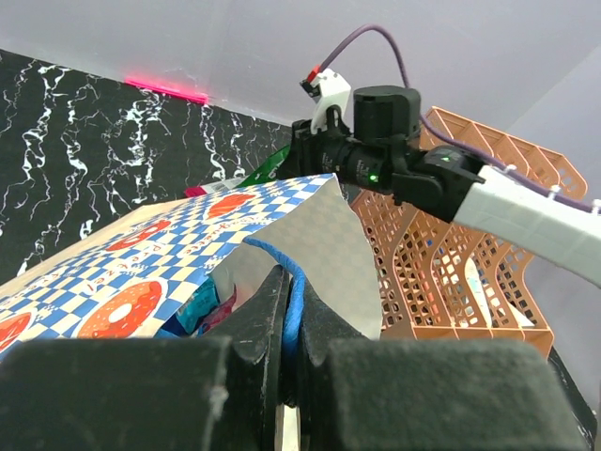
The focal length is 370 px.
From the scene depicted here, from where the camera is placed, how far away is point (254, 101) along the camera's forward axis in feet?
2.620

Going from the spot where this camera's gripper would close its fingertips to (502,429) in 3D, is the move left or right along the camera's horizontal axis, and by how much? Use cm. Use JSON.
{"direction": "right", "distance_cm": 1.9}

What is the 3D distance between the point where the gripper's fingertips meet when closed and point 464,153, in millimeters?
331

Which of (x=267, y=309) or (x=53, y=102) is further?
(x=53, y=102)

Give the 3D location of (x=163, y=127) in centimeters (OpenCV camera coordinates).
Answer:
(-23.5, -18.3, 66.4)

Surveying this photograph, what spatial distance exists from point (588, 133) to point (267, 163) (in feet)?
2.485

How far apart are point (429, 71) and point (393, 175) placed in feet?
1.803

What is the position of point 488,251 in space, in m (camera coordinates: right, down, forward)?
(0.363, 0.043, 0.678)

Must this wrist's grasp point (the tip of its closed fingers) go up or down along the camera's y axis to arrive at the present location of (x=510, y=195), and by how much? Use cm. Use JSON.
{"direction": "up", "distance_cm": 5.0}

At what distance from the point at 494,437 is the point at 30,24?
2.688ft

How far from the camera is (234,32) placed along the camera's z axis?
680 millimetres

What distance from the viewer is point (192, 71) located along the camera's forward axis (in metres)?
0.723

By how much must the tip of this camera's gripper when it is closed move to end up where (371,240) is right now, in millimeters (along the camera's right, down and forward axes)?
(134, 1, 479)

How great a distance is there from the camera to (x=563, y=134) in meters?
0.867

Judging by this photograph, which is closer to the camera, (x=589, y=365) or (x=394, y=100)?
(x=394, y=100)

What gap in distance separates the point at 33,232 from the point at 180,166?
0.243 m

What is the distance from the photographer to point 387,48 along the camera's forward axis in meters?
0.753

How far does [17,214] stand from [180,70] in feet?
1.346

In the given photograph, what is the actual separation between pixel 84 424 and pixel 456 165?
401 millimetres

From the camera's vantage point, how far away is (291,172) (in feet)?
1.740

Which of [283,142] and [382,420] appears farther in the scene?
[283,142]

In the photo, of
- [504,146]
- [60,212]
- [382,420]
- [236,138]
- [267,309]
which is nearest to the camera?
[382,420]

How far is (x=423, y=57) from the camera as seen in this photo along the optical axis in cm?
78.9

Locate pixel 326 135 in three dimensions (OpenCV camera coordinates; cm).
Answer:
(4.2, -11.8, 46.9)

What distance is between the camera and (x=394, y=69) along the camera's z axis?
2.583 ft

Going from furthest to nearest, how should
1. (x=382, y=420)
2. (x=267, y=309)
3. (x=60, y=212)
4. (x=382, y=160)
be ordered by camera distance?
1. (x=60, y=212)
2. (x=382, y=160)
3. (x=267, y=309)
4. (x=382, y=420)

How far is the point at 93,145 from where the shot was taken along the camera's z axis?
1.879 feet
